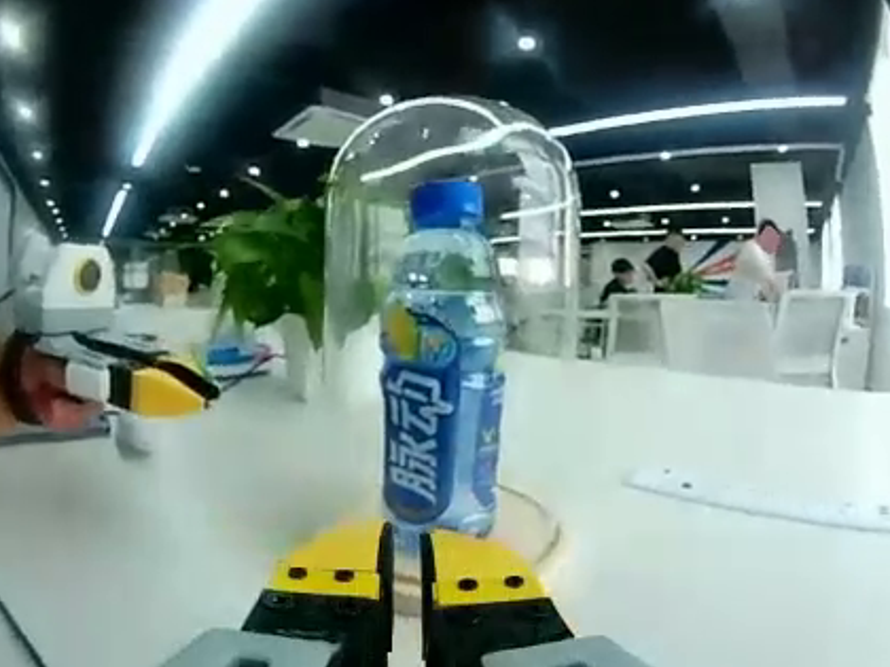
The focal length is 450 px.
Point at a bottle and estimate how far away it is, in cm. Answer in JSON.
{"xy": [441, 312], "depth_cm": 21.7}
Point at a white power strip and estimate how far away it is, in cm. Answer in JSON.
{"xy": [653, 481], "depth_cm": 33.6}
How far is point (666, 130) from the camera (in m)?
3.688
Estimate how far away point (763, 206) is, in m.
3.571
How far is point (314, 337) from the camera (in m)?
0.559
